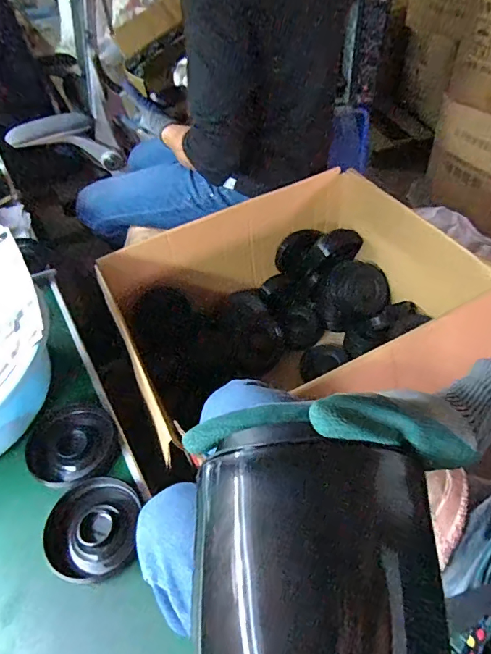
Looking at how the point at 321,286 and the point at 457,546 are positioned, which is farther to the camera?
the point at 321,286

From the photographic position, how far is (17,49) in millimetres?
1388

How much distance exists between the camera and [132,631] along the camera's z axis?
1.542ft

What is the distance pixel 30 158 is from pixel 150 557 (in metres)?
1.498

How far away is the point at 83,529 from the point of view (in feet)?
1.741

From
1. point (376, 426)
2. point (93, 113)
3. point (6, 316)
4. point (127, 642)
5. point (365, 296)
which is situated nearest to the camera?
point (376, 426)

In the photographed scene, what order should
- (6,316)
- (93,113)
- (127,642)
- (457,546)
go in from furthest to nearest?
(93,113) > (6,316) > (127,642) > (457,546)

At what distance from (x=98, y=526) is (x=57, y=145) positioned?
1388 mm

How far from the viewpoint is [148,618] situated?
478 mm

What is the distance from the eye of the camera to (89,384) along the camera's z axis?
686mm

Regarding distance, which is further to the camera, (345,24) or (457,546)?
(345,24)

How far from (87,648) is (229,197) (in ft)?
2.866

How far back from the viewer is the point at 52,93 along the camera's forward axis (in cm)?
147.9

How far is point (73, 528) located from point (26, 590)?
0.086 meters

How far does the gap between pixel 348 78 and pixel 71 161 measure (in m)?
0.996

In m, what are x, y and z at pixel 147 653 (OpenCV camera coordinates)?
(-0.109, 0.363, 0.457)

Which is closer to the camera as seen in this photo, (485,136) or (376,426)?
(376,426)

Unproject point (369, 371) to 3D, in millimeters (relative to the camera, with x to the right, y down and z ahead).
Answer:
(193, 70, 662)

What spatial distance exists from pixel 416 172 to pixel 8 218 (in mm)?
1831

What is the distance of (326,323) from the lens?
3.643 feet

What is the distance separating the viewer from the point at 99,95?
145.8 centimetres

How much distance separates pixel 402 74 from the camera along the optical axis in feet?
7.301

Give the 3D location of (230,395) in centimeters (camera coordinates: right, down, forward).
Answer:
(-1.7, 8.1, 50.4)
